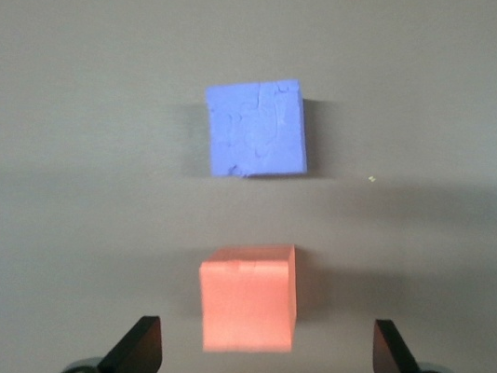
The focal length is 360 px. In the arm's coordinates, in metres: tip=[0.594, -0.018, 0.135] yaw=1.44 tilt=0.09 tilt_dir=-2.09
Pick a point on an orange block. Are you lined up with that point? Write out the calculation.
Orange block: at (247, 282)
Going straight down, the gripper lands at: (284, 288)
Offset right in the image ≈ -0.026 m
Offset up in the image ≈ 0.005 m
Image right, in the arm's axes = (cos(yaw), sin(yaw)) = (cos(1.44), sin(1.44)) = (0.130, 0.991)
Image up, in the arm's axes = (-sin(yaw), cos(yaw)) = (-0.991, 0.130)
Move = offset right × image right + offset up × image up = -0.026 × (0.130, 0.991) + 0.005 × (-0.991, 0.130) = (-0.008, -0.025) m
Target = tip + move = (0.594, -0.018) + (-0.008, -0.025) = (0.586, -0.043) m
Distance to move = √((-0.008)² + (-0.025)²) = 0.026 m
Lined up (within 0.02 m)? 0.026 ≥ 0.02, so no
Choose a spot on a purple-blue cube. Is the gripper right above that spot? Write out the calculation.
Purple-blue cube: at (255, 118)
Going straight down, the gripper lands at: (284, 288)
Offset right in the image ≈ -0.016 m
Offset up in the image ≈ 0.112 m
Image right, in the arm's axes = (cos(yaw), sin(yaw)) = (cos(1.44), sin(1.44)) = (0.130, 0.991)
Image up, in the arm's axes = (-sin(yaw), cos(yaw)) = (-0.991, 0.130)
Move = offset right × image right + offset up × image up = -0.016 × (0.130, 0.991) + 0.112 × (-0.991, 0.130) = (-0.113, -0.001) m
Target = tip + move = (0.594, -0.018) + (-0.113, -0.001) = (0.481, -0.019) m
Distance to move = √((-0.113)² + (-0.001)²) = 0.113 m
Lined up (within 0.02 m)? 0.113 ≥ 0.02, so no
